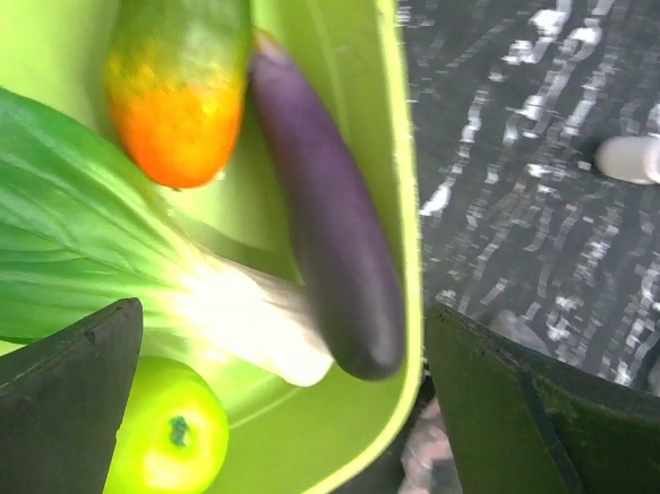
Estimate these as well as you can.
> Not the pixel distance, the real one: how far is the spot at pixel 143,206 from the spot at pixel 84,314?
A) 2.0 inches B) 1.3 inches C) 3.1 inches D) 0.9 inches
A
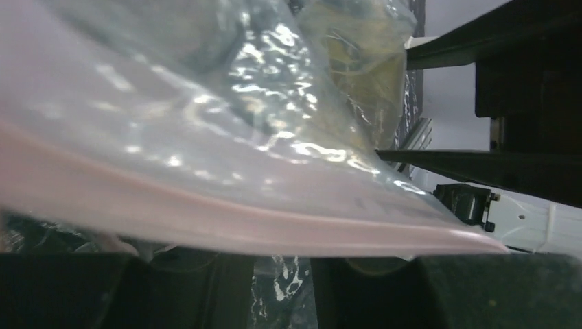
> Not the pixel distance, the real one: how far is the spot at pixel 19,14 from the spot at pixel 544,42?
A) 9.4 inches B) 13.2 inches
A
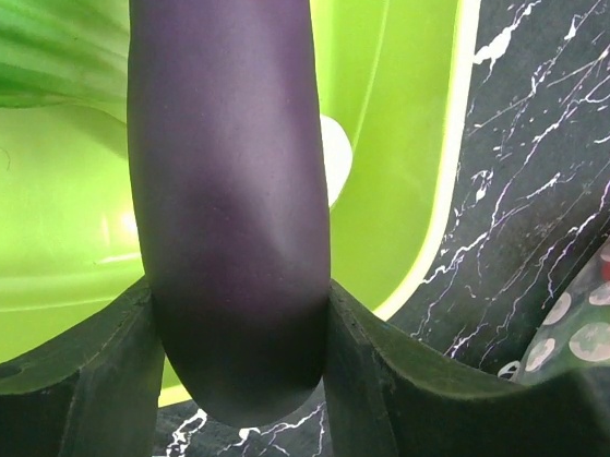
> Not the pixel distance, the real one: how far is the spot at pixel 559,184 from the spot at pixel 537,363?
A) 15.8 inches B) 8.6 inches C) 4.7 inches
C
